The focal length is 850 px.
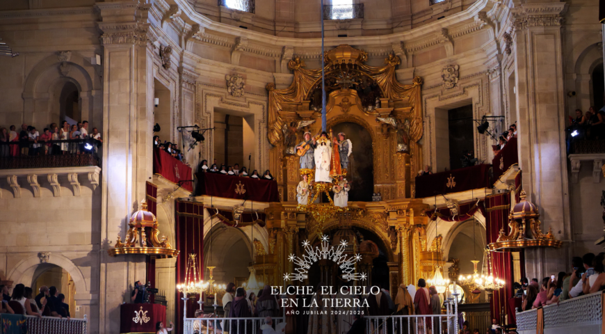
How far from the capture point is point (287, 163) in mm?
30328

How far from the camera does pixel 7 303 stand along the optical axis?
641 inches

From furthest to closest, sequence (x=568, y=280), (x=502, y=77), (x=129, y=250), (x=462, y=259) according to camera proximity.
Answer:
(x=462, y=259) → (x=502, y=77) → (x=129, y=250) → (x=568, y=280)

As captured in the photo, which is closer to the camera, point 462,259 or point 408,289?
point 408,289

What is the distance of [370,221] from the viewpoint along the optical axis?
1190 inches

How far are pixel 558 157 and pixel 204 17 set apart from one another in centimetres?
1253

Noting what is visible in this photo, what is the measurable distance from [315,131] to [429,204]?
4.95 meters

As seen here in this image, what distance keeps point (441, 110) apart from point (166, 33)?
10200mm

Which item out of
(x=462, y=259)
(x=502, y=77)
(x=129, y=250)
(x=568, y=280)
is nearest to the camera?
(x=568, y=280)

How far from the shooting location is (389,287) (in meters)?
30.0

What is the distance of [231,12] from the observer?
3011cm

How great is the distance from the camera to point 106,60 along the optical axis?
2416cm

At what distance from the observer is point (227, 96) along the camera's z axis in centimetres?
2972

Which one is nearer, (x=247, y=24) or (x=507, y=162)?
(x=507, y=162)

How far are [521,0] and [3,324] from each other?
15963mm

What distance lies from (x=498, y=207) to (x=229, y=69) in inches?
416

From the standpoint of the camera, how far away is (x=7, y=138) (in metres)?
23.6

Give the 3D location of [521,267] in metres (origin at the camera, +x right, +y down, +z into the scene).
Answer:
(6.00, 2.76, 23.20)

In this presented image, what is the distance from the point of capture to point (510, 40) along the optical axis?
25344 millimetres

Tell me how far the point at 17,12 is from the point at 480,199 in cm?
1526

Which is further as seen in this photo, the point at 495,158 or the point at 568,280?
the point at 495,158

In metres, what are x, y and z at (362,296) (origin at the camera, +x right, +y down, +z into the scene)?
(1.59, 3.42, 22.30)

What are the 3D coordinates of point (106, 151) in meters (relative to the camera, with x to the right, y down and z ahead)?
(-5.46, -0.44, 23.58)
